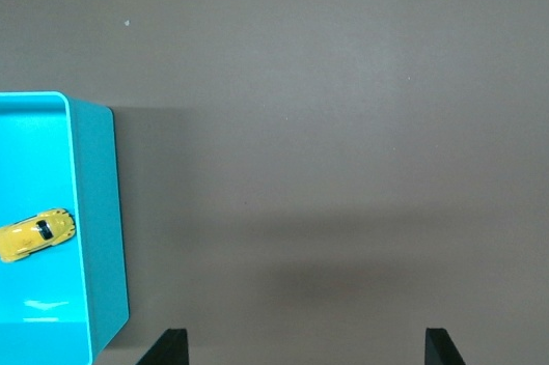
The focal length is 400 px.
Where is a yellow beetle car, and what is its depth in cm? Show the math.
Location: (50, 228)
Edges: (29, 218), (40, 249)
Size in pixels = sqrt((40 - 29)**2 + (249 - 218)**2) = 33 px
True size ~ 4.3 cm
Distance from the camera = focal length * true size / size in pixels = 400 * 4.3 / 33 = 52.1 cm
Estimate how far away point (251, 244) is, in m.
0.550
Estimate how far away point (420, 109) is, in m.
0.521
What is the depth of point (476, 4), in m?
0.502
